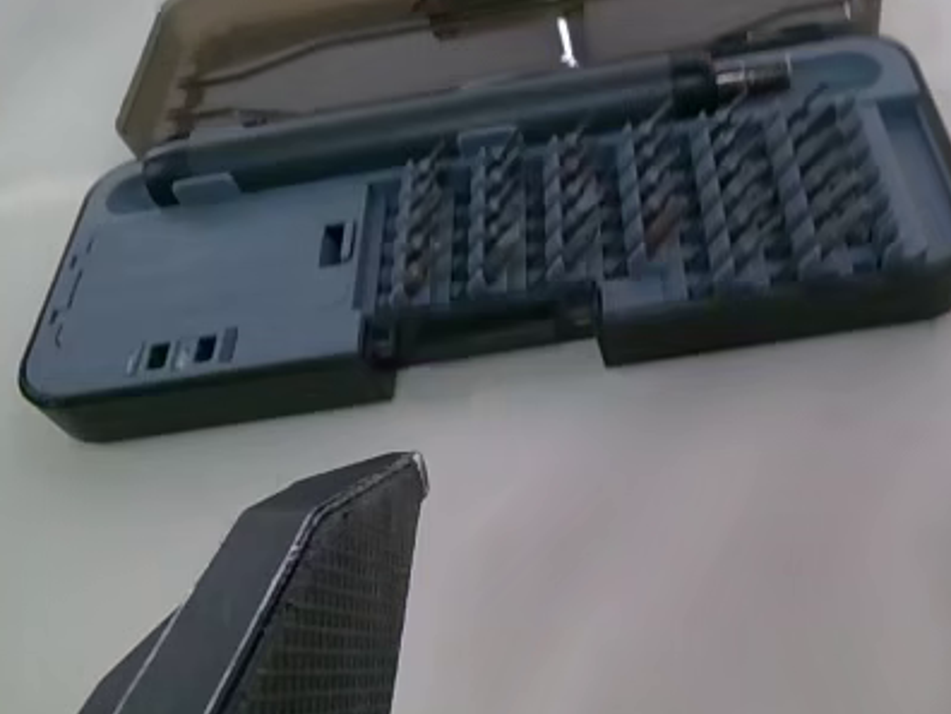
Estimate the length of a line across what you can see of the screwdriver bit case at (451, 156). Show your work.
Actual size ≈ 20.7 cm
Endpoints: (79, 212), (925, 85)
Size in the image = sqrt((925 - 79)^2 + (212 - 85)^2) = 855 px
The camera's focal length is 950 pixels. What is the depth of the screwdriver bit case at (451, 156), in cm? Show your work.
Distance from the camera = focal length * actual size / size in the image = 950 * 20.7 / 855 = 23.0 cm
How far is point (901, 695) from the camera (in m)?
0.140
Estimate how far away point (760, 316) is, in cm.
19.8
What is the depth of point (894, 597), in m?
0.153
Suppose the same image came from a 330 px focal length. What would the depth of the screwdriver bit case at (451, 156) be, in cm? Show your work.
Distance from the camera = focal length * actual size / size in the image = 330 * 20.7 / 855 = 8.0 cm
